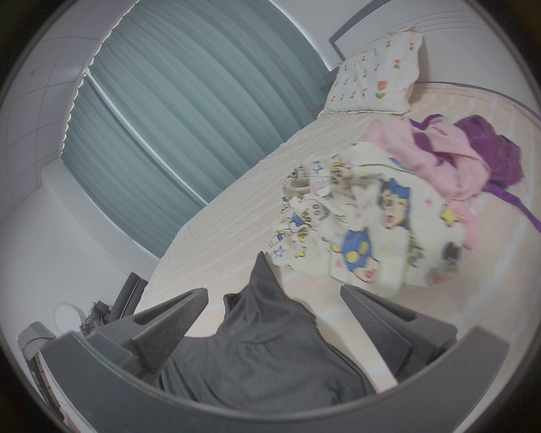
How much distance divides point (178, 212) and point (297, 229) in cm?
183.5

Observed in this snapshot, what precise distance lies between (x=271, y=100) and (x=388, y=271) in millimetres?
1420

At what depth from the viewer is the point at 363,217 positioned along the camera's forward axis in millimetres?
134

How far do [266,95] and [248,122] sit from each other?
11.10 inches

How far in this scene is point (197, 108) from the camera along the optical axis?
3.402ft

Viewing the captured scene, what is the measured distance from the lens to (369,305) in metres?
0.060

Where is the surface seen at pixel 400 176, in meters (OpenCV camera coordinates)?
(0.138, -0.043, 0.120)

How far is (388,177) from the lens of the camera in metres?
0.124

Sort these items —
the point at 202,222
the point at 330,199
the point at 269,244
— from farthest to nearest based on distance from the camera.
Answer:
the point at 202,222 → the point at 269,244 → the point at 330,199

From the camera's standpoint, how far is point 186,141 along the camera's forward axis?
119.5 cm

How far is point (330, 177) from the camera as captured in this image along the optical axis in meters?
0.182

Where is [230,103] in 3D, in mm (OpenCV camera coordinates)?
(-341, -974, 1048)

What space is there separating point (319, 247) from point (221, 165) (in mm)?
1396

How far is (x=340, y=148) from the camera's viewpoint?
41.2cm

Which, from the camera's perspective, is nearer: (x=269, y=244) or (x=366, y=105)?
(x=269, y=244)

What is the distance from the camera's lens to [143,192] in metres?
1.450

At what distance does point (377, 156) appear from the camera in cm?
14.2

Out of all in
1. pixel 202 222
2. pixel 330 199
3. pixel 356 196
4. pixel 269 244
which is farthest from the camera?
pixel 202 222

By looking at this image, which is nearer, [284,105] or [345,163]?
[345,163]

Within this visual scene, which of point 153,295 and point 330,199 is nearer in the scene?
point 330,199

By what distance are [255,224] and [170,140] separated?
1.418m

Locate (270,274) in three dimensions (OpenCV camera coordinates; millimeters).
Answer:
(1, 95, 232)

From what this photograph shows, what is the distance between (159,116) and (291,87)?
125.5 cm
